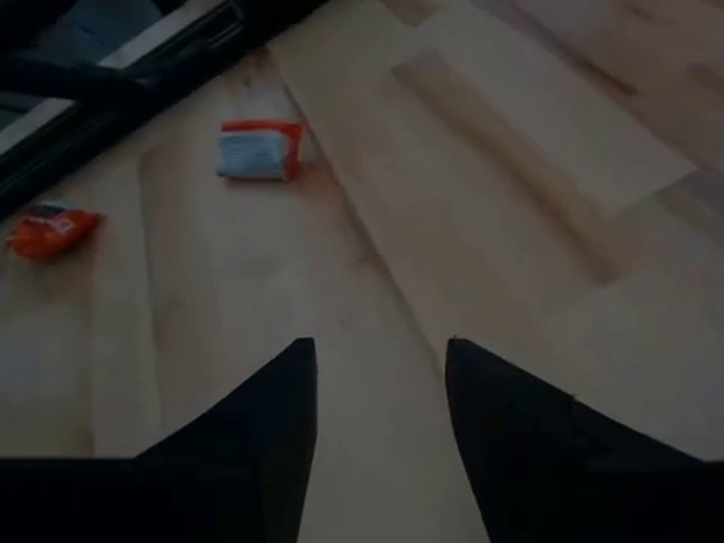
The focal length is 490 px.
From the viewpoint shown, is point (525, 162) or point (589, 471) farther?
point (525, 162)

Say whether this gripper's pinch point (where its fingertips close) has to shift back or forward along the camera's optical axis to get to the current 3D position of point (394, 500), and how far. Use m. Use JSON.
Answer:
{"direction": "forward", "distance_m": 0.077}

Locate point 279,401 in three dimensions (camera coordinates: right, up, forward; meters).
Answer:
(-0.012, -0.019, 0.073)

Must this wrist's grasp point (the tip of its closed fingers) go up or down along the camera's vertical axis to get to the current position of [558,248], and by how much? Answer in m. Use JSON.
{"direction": "up", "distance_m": 0.029}

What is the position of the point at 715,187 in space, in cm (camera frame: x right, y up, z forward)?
(14.3, 3.4, 20.3)

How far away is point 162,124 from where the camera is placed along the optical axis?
16.02 inches

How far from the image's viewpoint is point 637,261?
19.9 centimetres

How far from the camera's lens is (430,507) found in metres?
0.18

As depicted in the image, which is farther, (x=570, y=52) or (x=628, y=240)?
(x=570, y=52)

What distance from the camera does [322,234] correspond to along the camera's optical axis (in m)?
0.27

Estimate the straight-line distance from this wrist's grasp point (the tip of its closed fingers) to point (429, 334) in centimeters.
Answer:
11.0

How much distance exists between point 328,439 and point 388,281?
79 mm

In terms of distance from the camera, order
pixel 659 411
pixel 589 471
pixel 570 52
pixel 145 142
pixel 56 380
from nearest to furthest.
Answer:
pixel 589 471 < pixel 659 411 < pixel 570 52 < pixel 56 380 < pixel 145 142

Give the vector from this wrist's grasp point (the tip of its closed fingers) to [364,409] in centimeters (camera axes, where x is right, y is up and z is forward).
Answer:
(-0.5, -4.0, 10.0)

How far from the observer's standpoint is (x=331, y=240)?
0.27 meters

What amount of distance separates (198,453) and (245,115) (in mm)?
343

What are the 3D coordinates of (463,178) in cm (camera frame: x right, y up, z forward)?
(5.2, 4.8, 25.4)

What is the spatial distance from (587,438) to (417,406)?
0.14 metres

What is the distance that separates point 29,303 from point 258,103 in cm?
22.5

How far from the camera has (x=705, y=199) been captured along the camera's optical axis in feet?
0.66

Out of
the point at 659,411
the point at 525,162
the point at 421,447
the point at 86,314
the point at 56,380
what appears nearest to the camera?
the point at 659,411

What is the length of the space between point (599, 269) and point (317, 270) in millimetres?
132

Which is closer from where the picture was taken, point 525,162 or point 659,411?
point 659,411

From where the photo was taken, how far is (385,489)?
18.9 cm

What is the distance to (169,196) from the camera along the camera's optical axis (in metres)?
0.35

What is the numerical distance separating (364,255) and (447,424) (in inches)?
3.76

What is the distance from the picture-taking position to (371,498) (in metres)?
0.19
